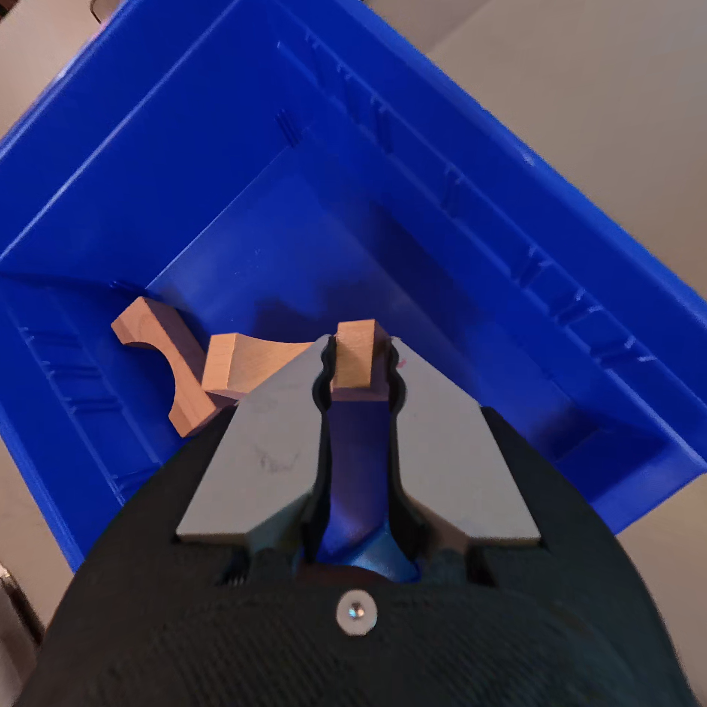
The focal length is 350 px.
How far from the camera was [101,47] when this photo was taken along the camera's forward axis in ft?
0.518

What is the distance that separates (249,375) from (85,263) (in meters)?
0.139

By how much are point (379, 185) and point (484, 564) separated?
203 mm

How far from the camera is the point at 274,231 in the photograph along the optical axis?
0.241 meters

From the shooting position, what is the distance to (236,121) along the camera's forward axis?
21.3 centimetres

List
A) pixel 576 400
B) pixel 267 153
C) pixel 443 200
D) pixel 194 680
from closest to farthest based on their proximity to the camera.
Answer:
pixel 194 680
pixel 443 200
pixel 576 400
pixel 267 153

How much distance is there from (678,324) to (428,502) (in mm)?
94

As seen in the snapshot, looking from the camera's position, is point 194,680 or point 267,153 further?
point 267,153

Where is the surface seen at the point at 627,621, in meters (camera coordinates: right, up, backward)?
(0.042, -0.041, -0.050)

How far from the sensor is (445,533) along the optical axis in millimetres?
63

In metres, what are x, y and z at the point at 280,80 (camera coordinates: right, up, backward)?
(-0.042, 0.158, -0.211)

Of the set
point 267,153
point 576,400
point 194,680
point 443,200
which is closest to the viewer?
point 194,680

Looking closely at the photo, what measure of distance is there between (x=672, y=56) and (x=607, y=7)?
4.8 cm

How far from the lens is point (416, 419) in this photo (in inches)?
3.51

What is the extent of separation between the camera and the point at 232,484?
0.072 m

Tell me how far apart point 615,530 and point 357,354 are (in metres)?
0.126

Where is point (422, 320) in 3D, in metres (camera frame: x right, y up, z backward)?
(0.042, 0.019, -0.211)

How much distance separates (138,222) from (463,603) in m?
0.257

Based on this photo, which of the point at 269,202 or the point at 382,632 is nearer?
the point at 382,632

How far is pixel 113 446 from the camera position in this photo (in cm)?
17.2

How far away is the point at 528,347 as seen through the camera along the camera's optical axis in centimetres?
18.6

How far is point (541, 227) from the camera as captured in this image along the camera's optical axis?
0.120m
